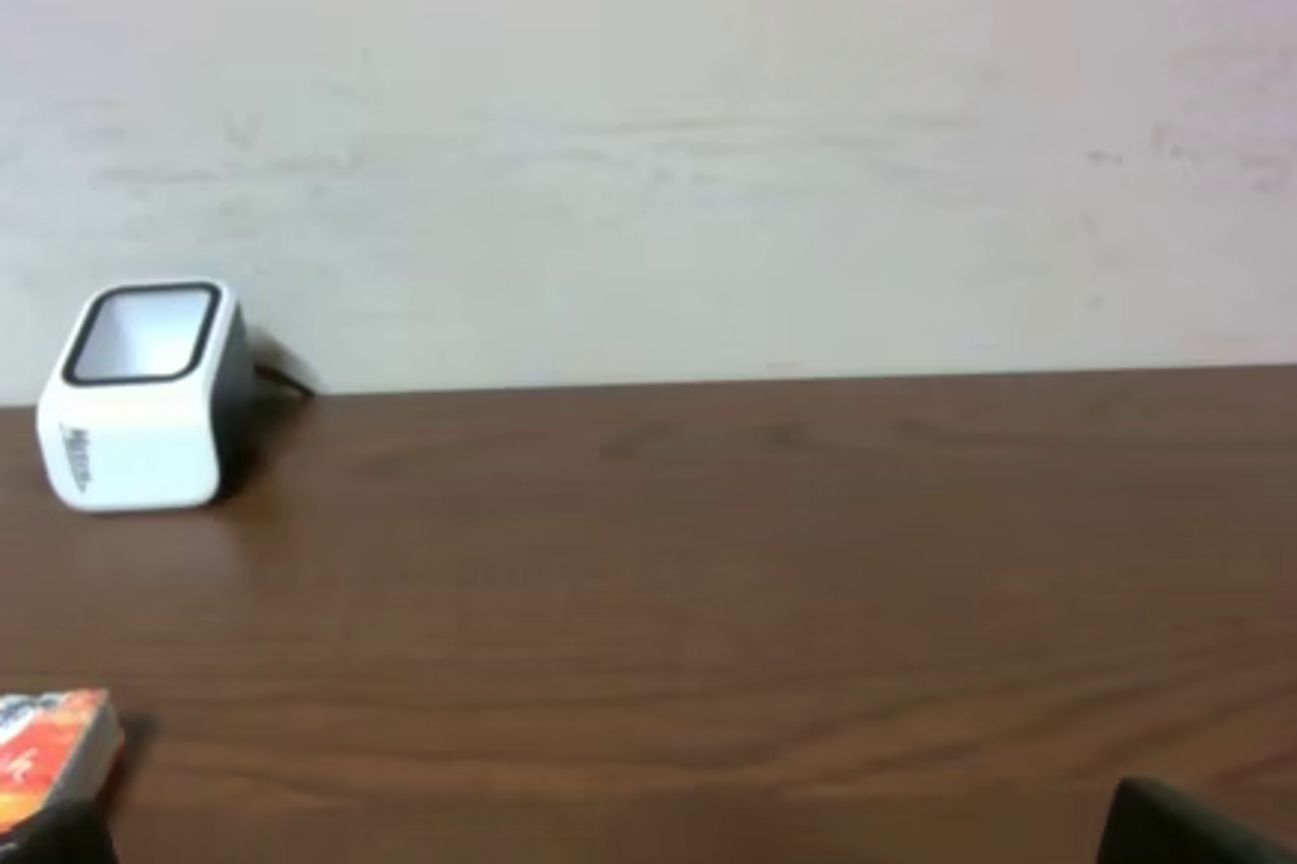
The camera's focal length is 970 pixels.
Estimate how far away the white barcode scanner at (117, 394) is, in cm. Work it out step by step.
Real size ≈ 10.2 cm
Opposite edges: (43, 394), (250, 394)
Size in the image = 250 - 43 = 207 px
Depth = focal length * real size / size in the image = 970 * 10.2 / 207 = 47.8 cm
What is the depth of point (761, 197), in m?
0.556
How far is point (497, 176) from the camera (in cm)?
55.3
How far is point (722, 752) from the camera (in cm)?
33.4
